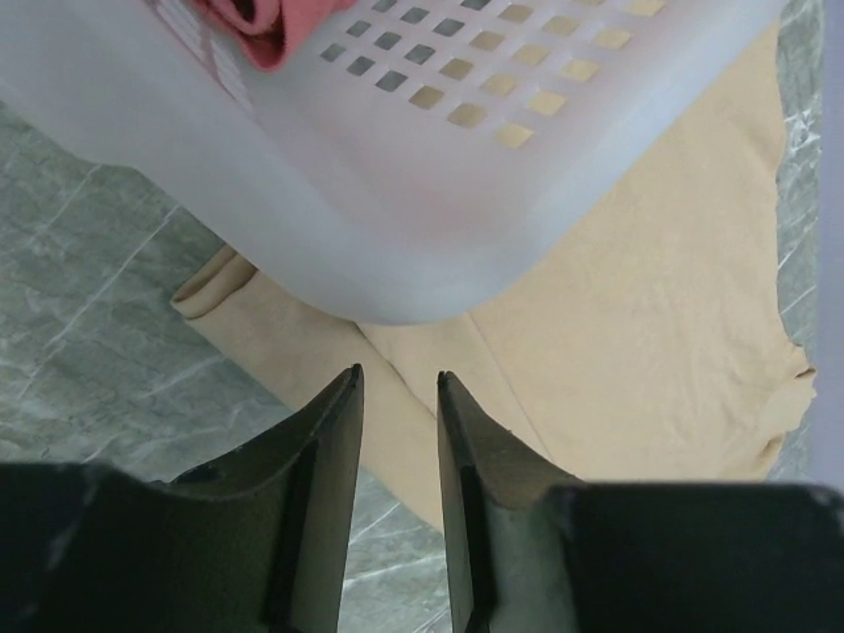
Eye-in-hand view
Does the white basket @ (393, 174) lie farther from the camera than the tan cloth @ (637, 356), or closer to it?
closer
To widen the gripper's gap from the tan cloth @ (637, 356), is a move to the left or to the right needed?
left
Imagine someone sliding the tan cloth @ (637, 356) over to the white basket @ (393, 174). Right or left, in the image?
left
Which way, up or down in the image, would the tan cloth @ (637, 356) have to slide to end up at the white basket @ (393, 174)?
up
